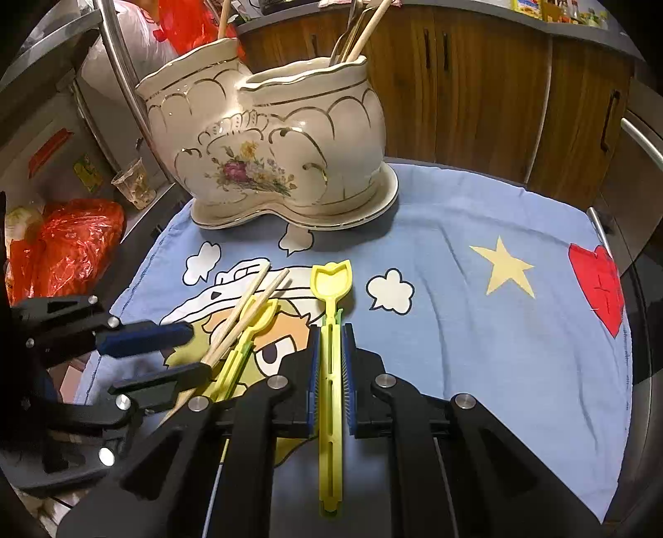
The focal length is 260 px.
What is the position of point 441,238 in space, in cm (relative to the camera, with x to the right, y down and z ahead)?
(7.9, -2.3, 16.5)

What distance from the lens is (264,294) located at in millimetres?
161

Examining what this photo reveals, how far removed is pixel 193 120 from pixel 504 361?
0.231 metres

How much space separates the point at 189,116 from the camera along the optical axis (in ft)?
0.390

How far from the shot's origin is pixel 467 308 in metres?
0.135

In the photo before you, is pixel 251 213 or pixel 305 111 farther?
pixel 251 213

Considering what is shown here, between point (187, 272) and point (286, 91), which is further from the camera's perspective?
point (187, 272)

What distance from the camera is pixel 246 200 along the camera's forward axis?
0.186 meters

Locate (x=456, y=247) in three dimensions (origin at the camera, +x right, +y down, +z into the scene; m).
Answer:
(0.088, -0.016, 0.158)

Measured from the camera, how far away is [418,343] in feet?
0.428

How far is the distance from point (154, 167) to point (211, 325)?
0.416m

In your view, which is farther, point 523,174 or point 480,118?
point 523,174

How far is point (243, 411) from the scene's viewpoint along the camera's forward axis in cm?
6.3

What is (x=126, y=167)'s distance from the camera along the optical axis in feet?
1.121

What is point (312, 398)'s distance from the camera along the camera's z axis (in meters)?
0.074

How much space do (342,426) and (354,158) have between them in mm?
141

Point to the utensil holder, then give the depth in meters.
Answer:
(269, 145), 0.126 meters

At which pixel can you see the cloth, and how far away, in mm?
[477,331], 125 mm

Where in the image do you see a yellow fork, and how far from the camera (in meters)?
[332, 331], 0.126 meters

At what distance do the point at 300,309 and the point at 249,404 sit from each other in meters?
0.092
